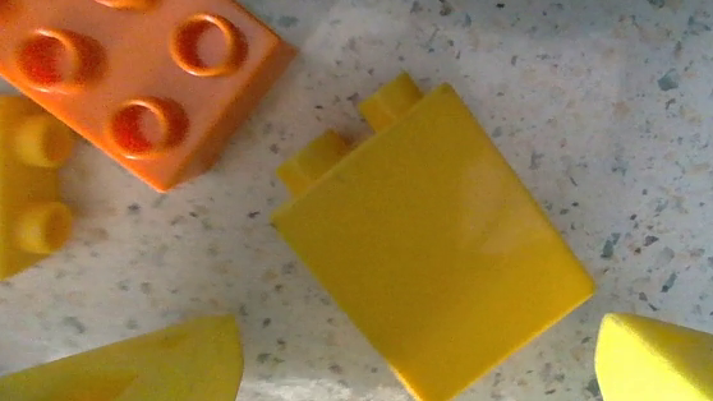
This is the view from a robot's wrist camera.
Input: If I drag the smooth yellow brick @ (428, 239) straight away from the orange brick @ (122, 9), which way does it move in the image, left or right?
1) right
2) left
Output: 1
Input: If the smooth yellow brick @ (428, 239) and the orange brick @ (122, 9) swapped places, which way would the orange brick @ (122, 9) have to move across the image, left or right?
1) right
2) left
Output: 1
